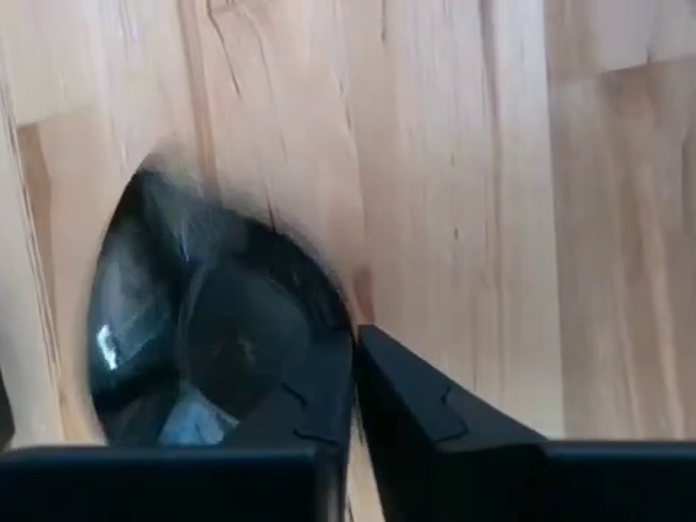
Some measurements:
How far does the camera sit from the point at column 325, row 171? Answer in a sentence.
The distance between the lens and the point at column 325, row 171 is 126 millimeters.
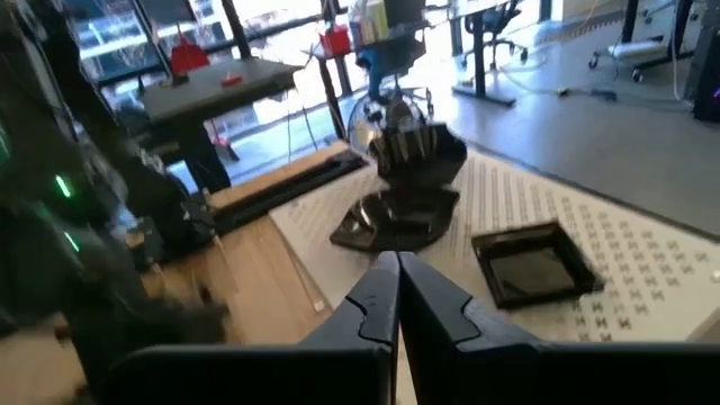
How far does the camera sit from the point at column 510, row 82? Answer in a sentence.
The distance between the lens and the point at column 510, row 82 is 3416 millimeters.
